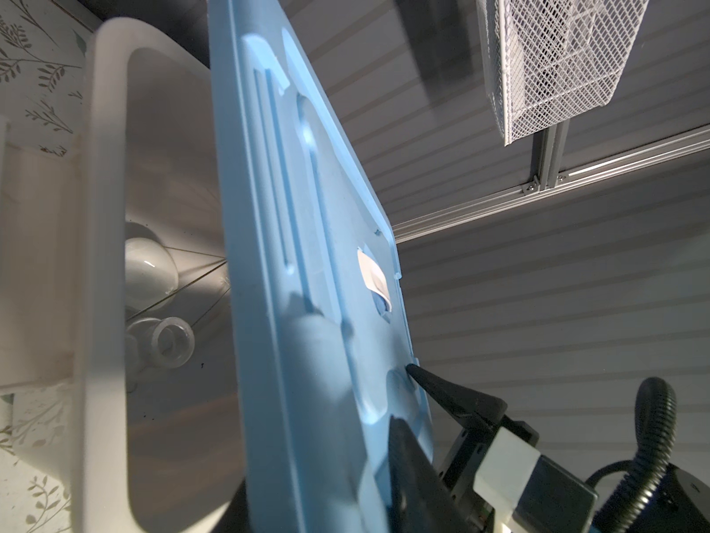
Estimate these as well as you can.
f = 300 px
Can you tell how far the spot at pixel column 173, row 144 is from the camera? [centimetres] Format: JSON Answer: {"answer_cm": 21.6}
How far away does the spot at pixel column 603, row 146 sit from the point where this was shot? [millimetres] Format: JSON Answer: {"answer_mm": 637}
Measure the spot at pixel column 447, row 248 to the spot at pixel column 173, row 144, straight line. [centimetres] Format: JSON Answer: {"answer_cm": 71.3}
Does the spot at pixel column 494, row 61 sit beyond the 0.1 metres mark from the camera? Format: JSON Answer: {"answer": true}
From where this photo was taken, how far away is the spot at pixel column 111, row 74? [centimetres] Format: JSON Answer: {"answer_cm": 12.7}
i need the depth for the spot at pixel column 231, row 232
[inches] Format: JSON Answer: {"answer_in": 2.4}
